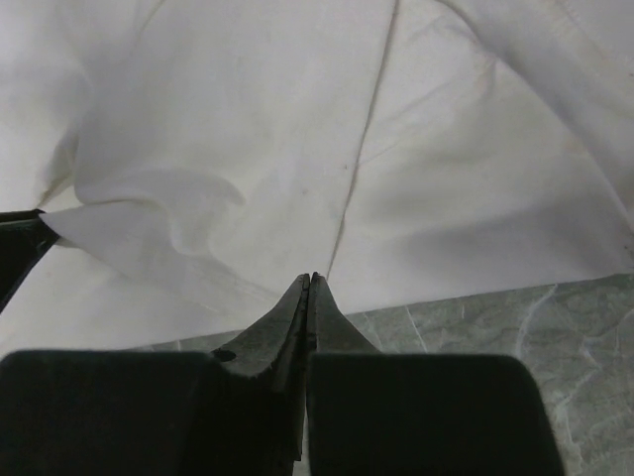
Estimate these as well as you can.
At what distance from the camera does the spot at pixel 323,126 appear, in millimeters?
179

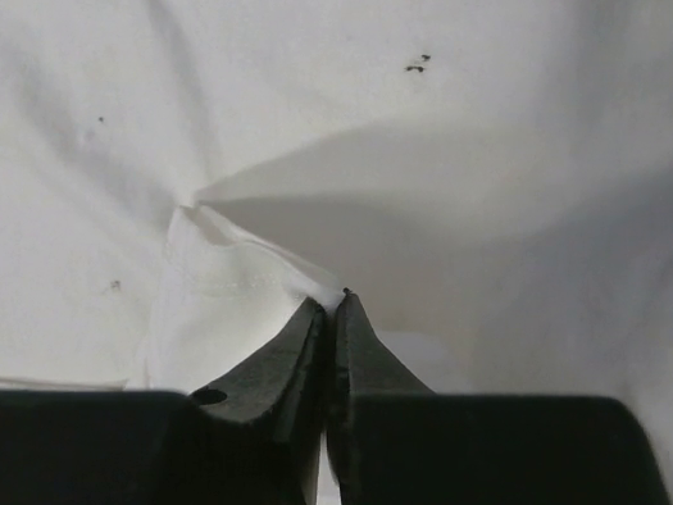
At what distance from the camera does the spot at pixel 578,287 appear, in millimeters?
179

